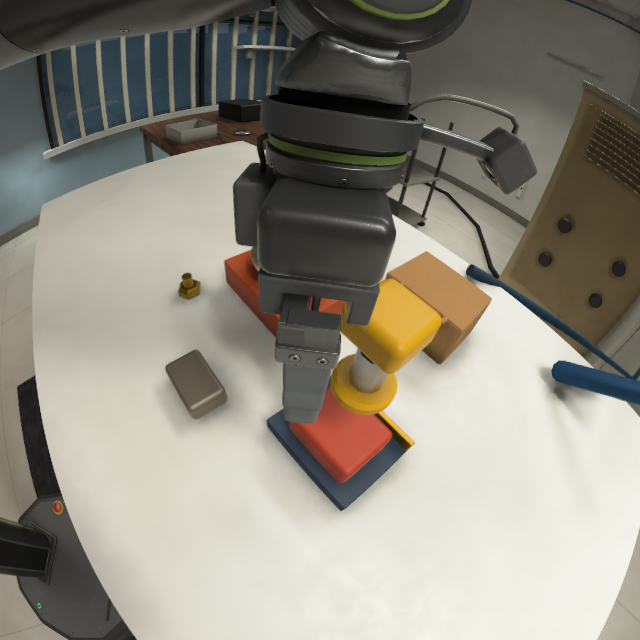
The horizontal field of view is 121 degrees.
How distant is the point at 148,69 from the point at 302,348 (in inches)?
130.28

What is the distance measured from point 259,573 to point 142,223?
0.812 metres

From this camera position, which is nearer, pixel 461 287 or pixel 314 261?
pixel 314 261

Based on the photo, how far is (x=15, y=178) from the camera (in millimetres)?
1580

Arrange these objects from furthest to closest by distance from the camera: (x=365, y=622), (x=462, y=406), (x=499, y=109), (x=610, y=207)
(x=610, y=207), (x=462, y=406), (x=365, y=622), (x=499, y=109)

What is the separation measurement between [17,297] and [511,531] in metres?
2.737

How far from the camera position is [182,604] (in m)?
0.211

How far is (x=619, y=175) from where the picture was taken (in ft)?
3.077

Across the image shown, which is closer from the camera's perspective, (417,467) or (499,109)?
(499,109)

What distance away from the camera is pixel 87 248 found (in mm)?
606

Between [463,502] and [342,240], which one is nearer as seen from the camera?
[342,240]

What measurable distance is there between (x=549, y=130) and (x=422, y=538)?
380.7cm

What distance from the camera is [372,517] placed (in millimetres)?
318

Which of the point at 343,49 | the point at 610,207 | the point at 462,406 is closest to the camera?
the point at 343,49

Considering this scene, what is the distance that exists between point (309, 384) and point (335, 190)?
84 millimetres

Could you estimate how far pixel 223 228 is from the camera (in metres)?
0.697

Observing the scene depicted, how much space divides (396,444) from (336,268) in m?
0.329

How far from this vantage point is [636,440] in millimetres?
386

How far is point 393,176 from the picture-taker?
110 millimetres

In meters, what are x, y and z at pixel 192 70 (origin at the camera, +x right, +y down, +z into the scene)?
(-1.267, -2.480, 2.104)

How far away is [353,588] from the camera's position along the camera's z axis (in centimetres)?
25.3

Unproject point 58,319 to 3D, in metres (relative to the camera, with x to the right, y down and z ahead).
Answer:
(-0.527, -0.001, 0.451)

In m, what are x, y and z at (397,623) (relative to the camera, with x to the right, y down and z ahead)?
(0.091, 0.357, 0.220)
